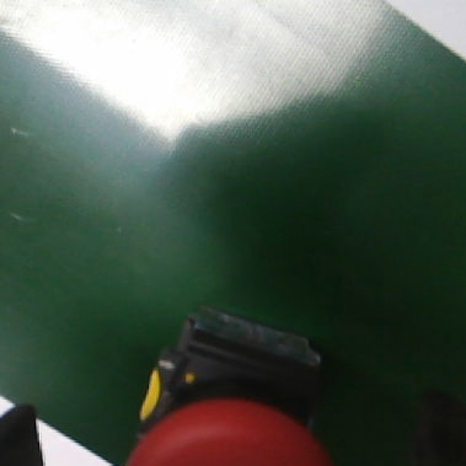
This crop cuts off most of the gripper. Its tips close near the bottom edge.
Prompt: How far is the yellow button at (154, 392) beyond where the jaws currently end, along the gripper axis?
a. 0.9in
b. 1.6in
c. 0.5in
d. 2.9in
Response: c. 0.5in

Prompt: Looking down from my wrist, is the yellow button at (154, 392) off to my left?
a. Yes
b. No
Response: a. Yes

